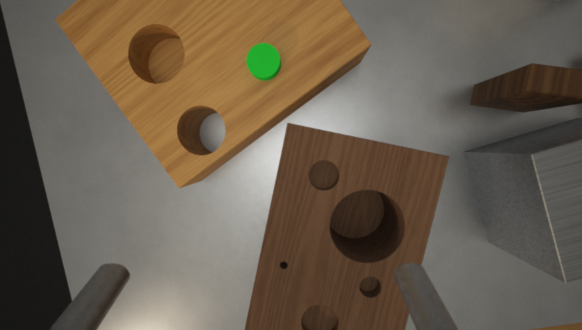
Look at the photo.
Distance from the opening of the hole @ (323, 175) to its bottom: 9 mm
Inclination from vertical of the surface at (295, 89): 90°
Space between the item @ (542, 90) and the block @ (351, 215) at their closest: 57 mm
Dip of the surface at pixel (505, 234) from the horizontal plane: 90°
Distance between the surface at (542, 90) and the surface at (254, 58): 166 mm
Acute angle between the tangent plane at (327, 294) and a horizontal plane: 0°
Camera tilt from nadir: 5°
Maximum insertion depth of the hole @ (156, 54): 24 mm
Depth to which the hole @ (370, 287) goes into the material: 8 mm
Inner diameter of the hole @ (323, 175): 18 mm
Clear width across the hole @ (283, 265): 5 mm
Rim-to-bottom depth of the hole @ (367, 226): 44 mm
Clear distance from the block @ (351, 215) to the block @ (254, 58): 10 mm
